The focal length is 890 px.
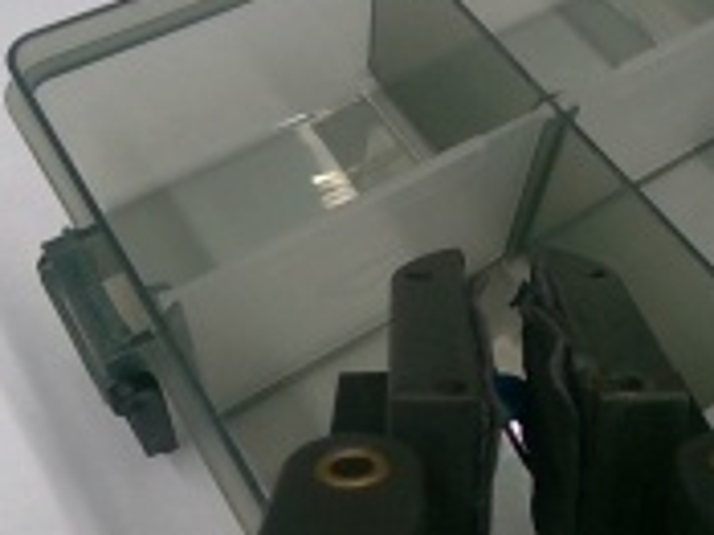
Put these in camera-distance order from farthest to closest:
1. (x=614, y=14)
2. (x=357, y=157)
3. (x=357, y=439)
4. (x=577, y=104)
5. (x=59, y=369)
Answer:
(x=614, y=14) > (x=357, y=157) > (x=59, y=369) > (x=577, y=104) > (x=357, y=439)

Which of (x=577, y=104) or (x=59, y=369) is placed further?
(x=59, y=369)

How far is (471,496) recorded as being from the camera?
7.6cm

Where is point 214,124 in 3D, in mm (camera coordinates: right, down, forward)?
(-25, -26, 164)

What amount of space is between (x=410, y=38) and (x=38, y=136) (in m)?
0.07

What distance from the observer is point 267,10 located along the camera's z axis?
0.15 metres

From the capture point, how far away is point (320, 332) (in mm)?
143

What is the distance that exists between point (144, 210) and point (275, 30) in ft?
0.13

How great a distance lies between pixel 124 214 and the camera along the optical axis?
0.17 meters

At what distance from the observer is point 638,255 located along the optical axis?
4.94 inches

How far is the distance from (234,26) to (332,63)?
0.085 ft

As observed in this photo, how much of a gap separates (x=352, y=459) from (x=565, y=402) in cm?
2.1

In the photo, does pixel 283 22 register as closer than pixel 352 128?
Yes

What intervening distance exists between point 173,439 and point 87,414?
20 mm

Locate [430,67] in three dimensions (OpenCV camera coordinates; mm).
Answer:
(13, -35, 155)

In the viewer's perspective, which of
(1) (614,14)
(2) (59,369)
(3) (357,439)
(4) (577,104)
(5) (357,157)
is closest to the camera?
(3) (357,439)

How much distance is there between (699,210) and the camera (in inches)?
6.62

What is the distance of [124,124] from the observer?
15.1cm

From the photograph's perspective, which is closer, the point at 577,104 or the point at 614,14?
the point at 577,104

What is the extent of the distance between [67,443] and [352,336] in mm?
49

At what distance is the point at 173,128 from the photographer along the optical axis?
0.16 meters

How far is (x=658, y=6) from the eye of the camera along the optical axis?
0.19m

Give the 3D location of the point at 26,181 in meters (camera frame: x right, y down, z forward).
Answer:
(-0.061, -0.016, 0.170)
